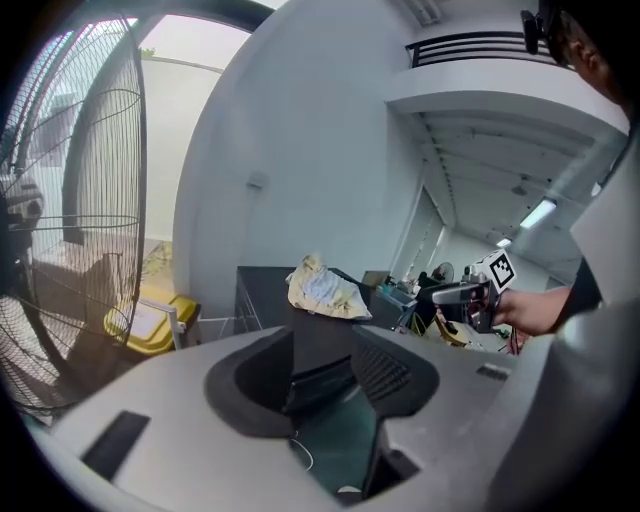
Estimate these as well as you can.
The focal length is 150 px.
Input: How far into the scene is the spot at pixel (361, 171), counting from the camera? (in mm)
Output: Approx. 1108 millimetres
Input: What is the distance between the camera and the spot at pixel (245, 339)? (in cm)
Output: Approx. 7.2 centimetres
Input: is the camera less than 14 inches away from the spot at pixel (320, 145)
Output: No
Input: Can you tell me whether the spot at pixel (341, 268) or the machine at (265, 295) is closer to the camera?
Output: The machine at (265, 295)
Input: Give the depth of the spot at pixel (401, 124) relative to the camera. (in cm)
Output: Approx. 117.6 centimetres
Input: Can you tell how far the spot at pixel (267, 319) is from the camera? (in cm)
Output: Approx. 36.4 centimetres
